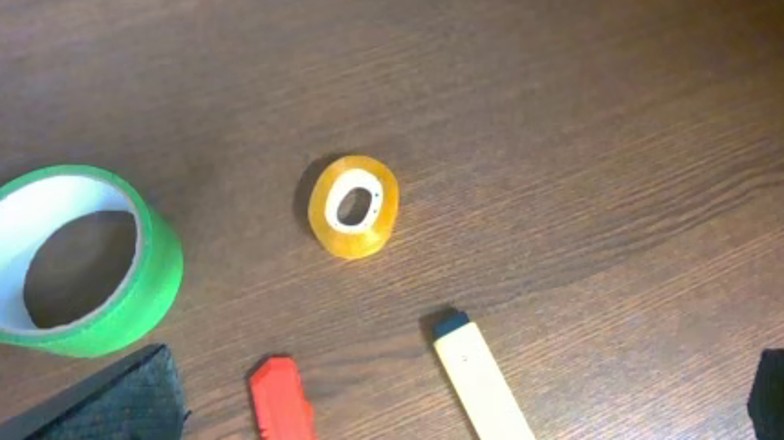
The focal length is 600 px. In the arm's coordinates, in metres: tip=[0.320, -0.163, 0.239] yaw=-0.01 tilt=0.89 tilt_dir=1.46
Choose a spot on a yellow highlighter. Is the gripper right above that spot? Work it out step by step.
Yellow highlighter: pixel (462, 349)
Going straight down, the gripper lands at: (411, 423)
Offset right in the image ≈ 0.025 m
Offset up in the image ≈ 0.037 m
Image right, in the arm's axes = (cos(yaw), sin(yaw)) = (cos(-0.01), sin(-0.01)) = (1.000, -0.010)
Image up, in the arm's axes = (-sin(yaw), cos(yaw)) = (0.010, 1.000)
Move = offset right × image right + offset up × image up = 0.025 × (1.000, -0.010) + 0.037 × (0.010, 1.000) = (0.025, 0.037) m
New position = tip + move = (0.320, -0.163) + (0.025, 0.037) = (0.345, -0.126) m
Length of the move = √(0.025² + 0.037²) = 0.045 m
Lined up (within 0.02 m)? 0.045 ≥ 0.02, so no
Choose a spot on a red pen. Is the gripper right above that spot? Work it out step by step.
Red pen: pixel (283, 406)
Going straight down, the gripper lands at: (411, 423)
Offset right in the image ≈ -0.067 m
Offset up in the image ≈ 0.006 m
Image right, in the arm's axes = (cos(yaw), sin(yaw)) = (cos(-0.01), sin(-0.01)) = (1.000, -0.010)
Image up, in the arm's axes = (-sin(yaw), cos(yaw)) = (0.010, 1.000)
Move = offset right × image right + offset up × image up = -0.067 × (1.000, -0.010) + 0.006 × (0.010, 1.000) = (-0.067, 0.007) m
New position = tip + move = (0.320, -0.163) + (-0.067, 0.007) = (0.253, -0.156) m
Length of the move = √((-0.067)² + 0.007²) = 0.067 m
Lined up (within 0.02 m)? 0.067 ≥ 0.02, so no
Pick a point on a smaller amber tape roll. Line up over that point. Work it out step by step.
Smaller amber tape roll: pixel (352, 241)
Going straight down, the gripper lands at: (411, 423)
Offset right in the image ≈ -0.039 m
Offset up in the image ≈ 0.095 m
Image right, in the arm's axes = (cos(yaw), sin(yaw)) = (cos(-0.01), sin(-0.01)) = (1.000, -0.010)
Image up, in the arm's axes = (-sin(yaw), cos(yaw)) = (0.010, 1.000)
Move = offset right × image right + offset up × image up = -0.039 × (1.000, -0.010) + 0.095 × (0.010, 1.000) = (-0.038, 0.095) m
New position = tip + move = (0.320, -0.163) + (-0.038, 0.095) = (0.282, -0.068) m
Length of the move = √((-0.038)² + 0.095²) = 0.102 m
Already lined up (within 0.02 m)? 0.102 ≥ 0.02, so no
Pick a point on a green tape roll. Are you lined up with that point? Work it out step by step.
Green tape roll: pixel (55, 195)
Going straight down, the gripper lands at: (411, 423)
Offset right in the image ≈ -0.194 m
Offset up in the image ≈ 0.105 m
Image right, in the arm's axes = (cos(yaw), sin(yaw)) = (cos(-0.01), sin(-0.01)) = (1.000, -0.010)
Image up, in the arm's axes = (-sin(yaw), cos(yaw)) = (0.010, 1.000)
Move = offset right × image right + offset up × image up = -0.194 × (1.000, -0.010) + 0.105 × (0.010, 1.000) = (-0.193, 0.107) m
New position = tip + move = (0.320, -0.163) + (-0.193, 0.107) = (0.127, -0.056) m
Length of the move = √((-0.193)² + 0.107²) = 0.221 m
Lined up (within 0.02 m)? 0.221 ≥ 0.02, so no
